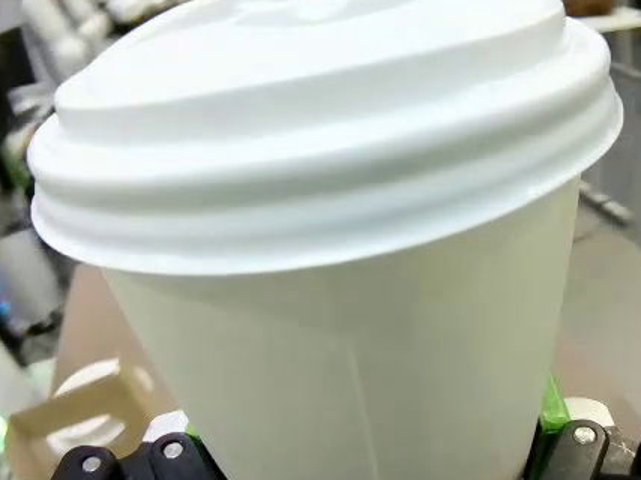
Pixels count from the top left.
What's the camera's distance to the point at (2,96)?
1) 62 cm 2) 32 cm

2)

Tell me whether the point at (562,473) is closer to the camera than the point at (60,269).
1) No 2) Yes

2)

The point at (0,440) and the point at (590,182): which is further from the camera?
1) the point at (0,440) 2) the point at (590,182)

2)

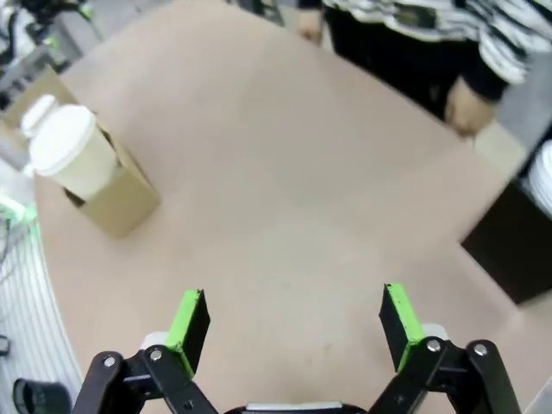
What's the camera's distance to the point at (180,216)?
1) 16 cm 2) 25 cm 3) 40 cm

3)

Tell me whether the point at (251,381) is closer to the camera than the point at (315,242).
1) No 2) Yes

2)

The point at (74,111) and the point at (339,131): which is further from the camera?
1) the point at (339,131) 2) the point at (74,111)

1)

